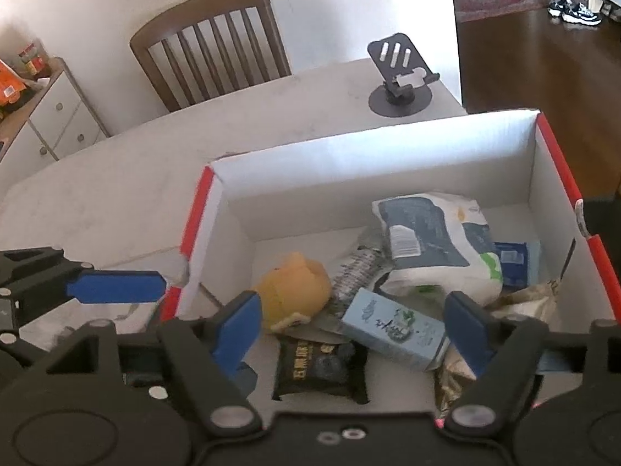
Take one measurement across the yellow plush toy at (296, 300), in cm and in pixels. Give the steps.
Actual size ≈ 4.7 cm
Edge pixels: (270, 270), (311, 317)
Size in pixels = sqrt((311 - 270)^2 + (317 - 270)^2) = 62 px
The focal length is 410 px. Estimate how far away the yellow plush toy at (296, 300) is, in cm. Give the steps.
Distance from the camera = focal length * actual size / size in pixels = 410 * 4.7 / 62 = 31.1 cm
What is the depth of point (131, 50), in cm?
103.9
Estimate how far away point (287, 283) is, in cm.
29.9
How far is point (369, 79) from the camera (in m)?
0.56
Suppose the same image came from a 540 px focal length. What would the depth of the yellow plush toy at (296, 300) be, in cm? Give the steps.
Distance from the camera = focal length * actual size / size in pixels = 540 * 4.7 / 62 = 40.9 cm
